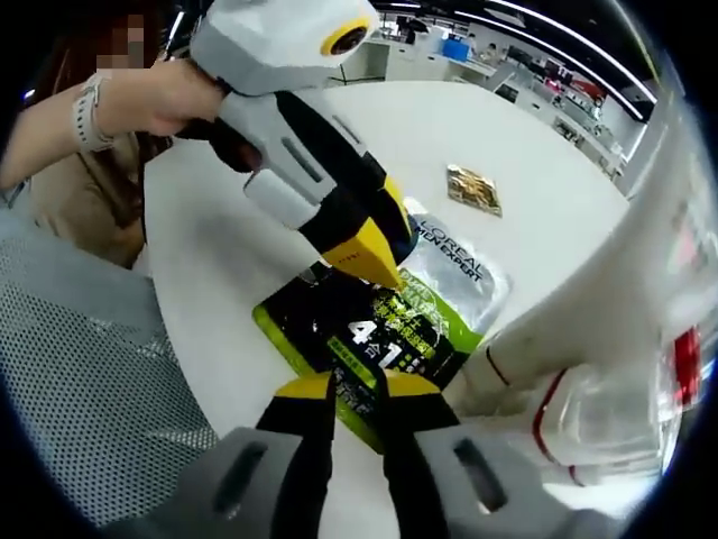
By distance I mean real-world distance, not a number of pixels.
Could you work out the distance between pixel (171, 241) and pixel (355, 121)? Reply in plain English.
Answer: Between pixel (171, 241) and pixel (355, 121), the distance is 11.1 inches.
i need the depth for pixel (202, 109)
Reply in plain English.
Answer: The range from the camera to pixel (202, 109) is 2.9 inches.
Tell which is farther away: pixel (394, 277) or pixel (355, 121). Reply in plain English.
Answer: Between pixel (355, 121) and pixel (394, 277), the one that lies farther from the camera is pixel (355, 121).
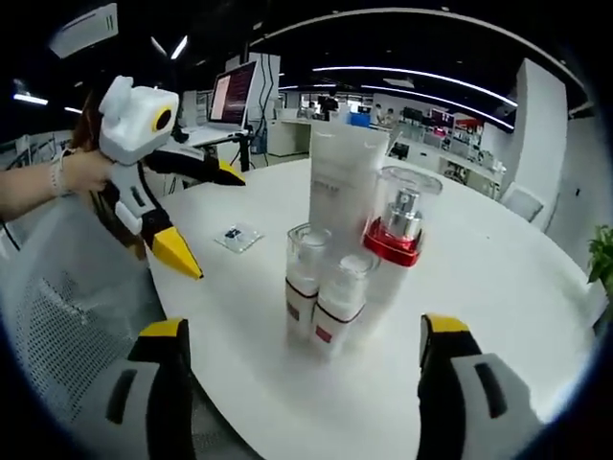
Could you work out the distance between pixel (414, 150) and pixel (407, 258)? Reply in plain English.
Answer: Between pixel (414, 150) and pixel (407, 258), the distance is 94.4 inches.
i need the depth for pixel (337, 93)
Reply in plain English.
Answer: The range from the camera to pixel (337, 93) is 188.9 inches.
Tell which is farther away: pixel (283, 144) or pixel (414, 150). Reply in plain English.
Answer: Between pixel (414, 150) and pixel (283, 144), the one that lies farther from the camera is pixel (283, 144).
